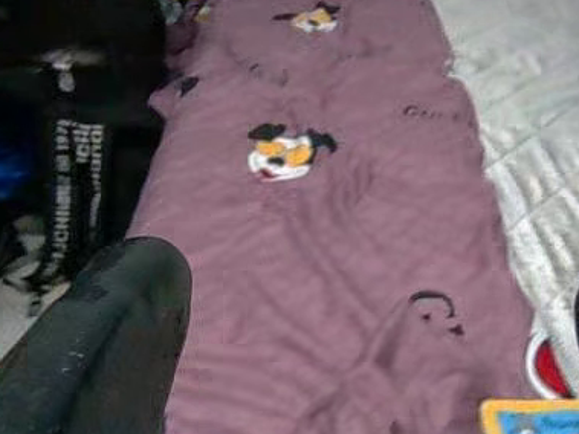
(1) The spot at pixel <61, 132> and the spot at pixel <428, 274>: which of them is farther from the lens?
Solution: spot at pixel <61, 132>
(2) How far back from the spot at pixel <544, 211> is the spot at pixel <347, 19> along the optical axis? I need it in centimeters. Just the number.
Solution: 46.2
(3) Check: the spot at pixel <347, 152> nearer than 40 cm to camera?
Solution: No
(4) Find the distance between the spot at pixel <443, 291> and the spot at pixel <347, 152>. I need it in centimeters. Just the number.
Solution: 28.3
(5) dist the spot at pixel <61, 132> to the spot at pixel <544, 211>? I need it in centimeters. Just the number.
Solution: 83.5
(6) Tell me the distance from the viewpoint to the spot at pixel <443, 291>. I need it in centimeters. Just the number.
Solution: 56.8
